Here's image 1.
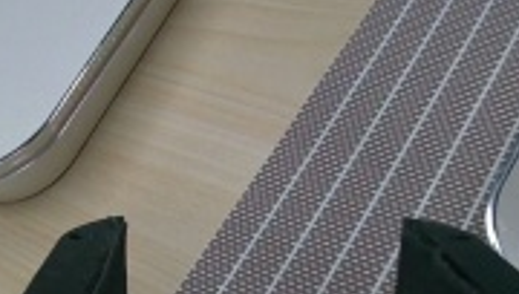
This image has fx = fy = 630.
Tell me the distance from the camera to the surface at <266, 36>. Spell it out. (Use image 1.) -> Twenty-four centimetres
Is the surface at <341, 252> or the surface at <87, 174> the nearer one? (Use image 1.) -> The surface at <341, 252>
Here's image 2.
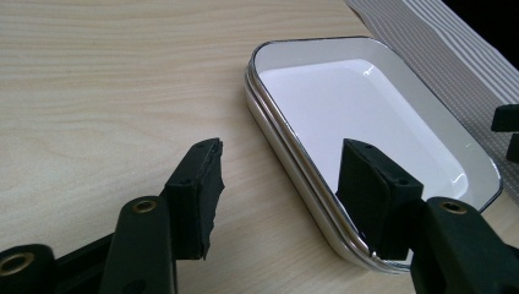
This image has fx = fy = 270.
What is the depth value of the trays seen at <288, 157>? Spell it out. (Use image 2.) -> Fifteen centimetres
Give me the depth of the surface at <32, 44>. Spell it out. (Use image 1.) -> Twenty-seven centimetres
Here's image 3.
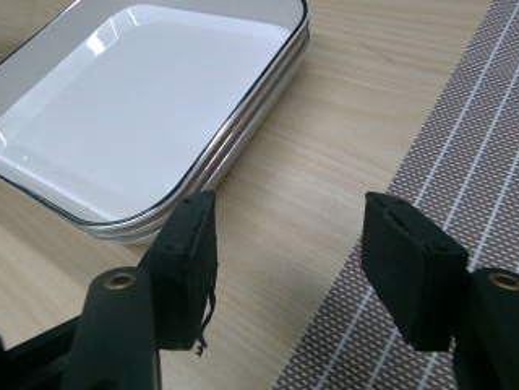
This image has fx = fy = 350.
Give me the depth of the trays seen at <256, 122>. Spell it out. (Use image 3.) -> Sixteen centimetres
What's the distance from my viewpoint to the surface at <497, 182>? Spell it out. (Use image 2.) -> Eighteen centimetres
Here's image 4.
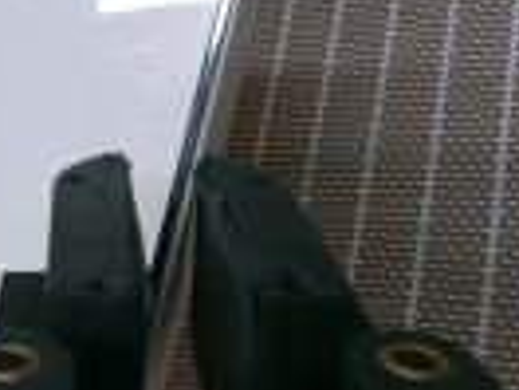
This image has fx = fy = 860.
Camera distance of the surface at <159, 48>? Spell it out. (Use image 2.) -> Eighteen centimetres
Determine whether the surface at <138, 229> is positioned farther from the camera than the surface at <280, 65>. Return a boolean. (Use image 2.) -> False
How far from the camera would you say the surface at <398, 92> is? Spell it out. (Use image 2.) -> Twenty-three centimetres
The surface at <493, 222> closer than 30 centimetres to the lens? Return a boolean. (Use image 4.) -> True
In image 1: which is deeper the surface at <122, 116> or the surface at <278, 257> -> The surface at <122, 116>
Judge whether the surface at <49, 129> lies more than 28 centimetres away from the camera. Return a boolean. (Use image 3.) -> False
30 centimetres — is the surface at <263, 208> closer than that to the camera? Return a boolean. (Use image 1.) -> True
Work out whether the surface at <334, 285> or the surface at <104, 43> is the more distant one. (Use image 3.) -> The surface at <104, 43>
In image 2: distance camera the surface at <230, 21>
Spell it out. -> Twenty-two centimetres
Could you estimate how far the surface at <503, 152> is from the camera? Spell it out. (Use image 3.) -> Fourteen centimetres
